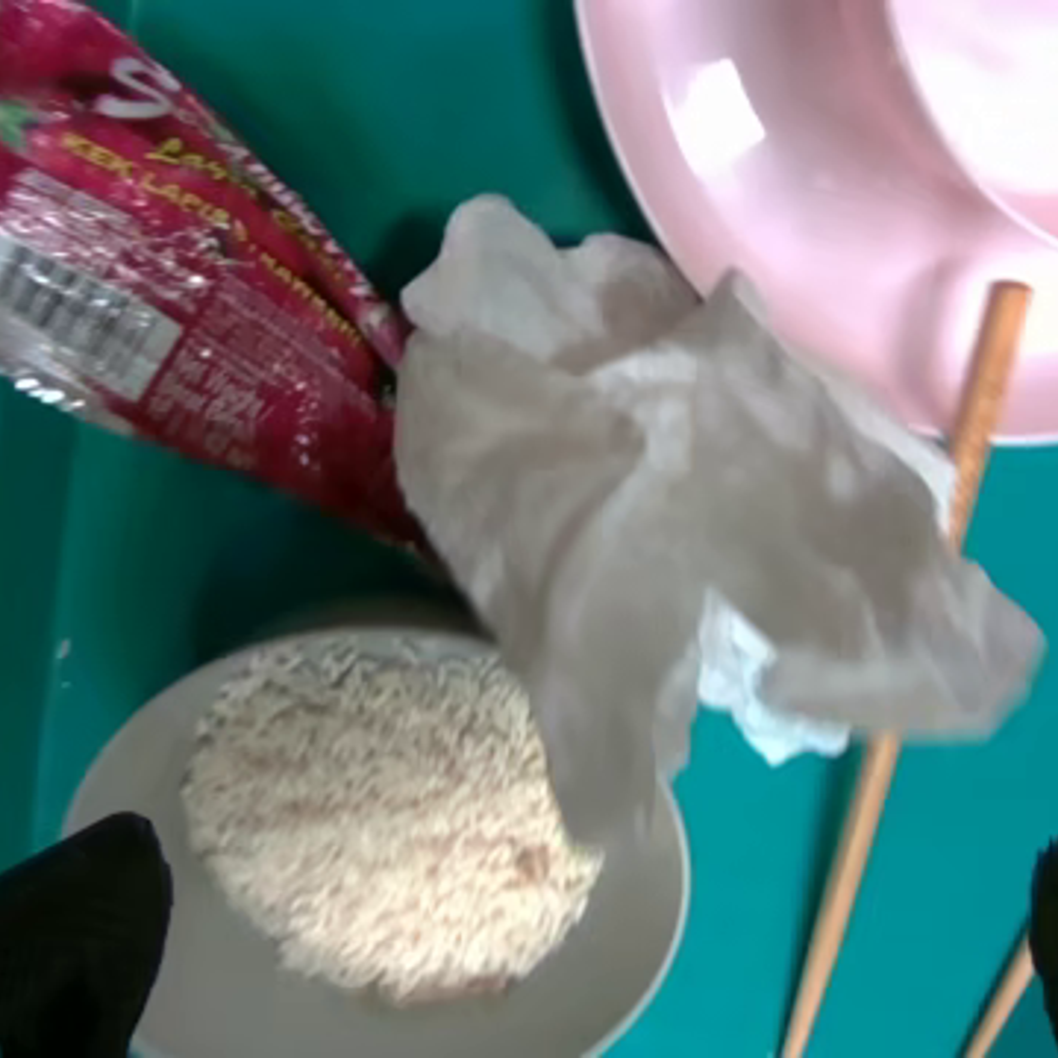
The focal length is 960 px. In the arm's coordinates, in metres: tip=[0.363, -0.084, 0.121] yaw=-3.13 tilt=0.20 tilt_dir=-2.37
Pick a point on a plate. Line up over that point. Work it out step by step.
Plate: pixel (794, 180)
Spot straight below the gripper: (569, 735)
Error right in the image ≈ 0.053 m
Error up in the image ≈ 0.068 m
Image right, in the arm's axes = (cos(yaw), sin(yaw)) = (cos(-3.13), sin(-3.13)) = (-1.000, -0.012)
Image up, in the arm's axes = (-sin(yaw), cos(yaw)) = (0.012, -1.000)
Move = error right · image right + error up · image up = 0.053 · (-1.000, -0.012) + 0.068 · (0.012, -1.000) = (-0.052, -0.069) m
Target = tip + move = (0.363, -0.084) + (-0.052, -0.069) = (0.311, -0.153) m
Distance to move = √((-0.052)² + (-0.069)²) = 0.086 m
Lined up to begin with (within 0.02 m)? 0.086 ≥ 0.02, so no
